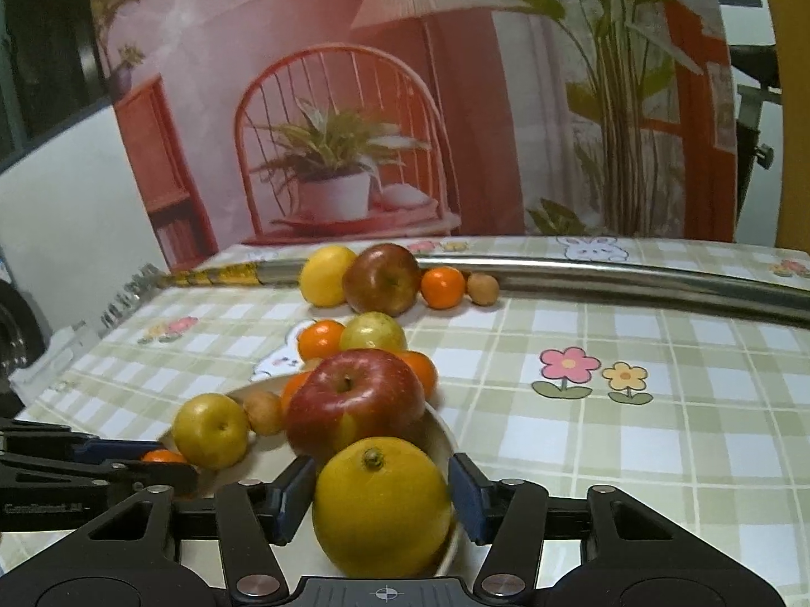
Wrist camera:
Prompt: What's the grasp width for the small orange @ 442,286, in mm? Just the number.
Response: 38

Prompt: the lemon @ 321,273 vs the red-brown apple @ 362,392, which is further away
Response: lemon

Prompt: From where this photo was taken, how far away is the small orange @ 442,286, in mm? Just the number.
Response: 336

